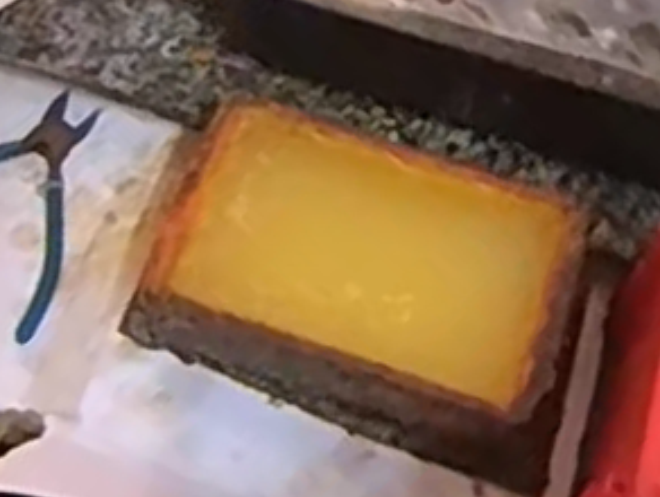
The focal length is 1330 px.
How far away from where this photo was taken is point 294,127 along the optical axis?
2.318ft

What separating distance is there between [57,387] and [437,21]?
281mm

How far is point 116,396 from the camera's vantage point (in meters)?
0.695

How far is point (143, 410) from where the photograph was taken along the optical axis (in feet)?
2.276

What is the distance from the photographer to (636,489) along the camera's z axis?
0.563 m

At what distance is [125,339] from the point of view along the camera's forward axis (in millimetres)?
712

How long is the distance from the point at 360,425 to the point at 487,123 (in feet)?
0.705

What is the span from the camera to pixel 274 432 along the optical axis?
693mm

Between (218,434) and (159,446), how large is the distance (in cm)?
3.1

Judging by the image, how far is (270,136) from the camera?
0.705m

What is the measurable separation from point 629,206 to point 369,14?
0.189 m

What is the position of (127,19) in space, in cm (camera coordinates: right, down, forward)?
(-12.4, -14.1, 81.3)

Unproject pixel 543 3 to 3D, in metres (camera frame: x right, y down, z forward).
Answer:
(0.118, -0.136, 0.730)

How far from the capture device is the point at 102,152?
0.765 metres

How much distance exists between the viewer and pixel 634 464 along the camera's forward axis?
571 mm

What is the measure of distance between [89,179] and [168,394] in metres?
0.140

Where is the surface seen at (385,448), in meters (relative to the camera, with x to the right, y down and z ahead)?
(0.029, 0.103, 0.691)

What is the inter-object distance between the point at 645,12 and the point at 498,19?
0.082 meters
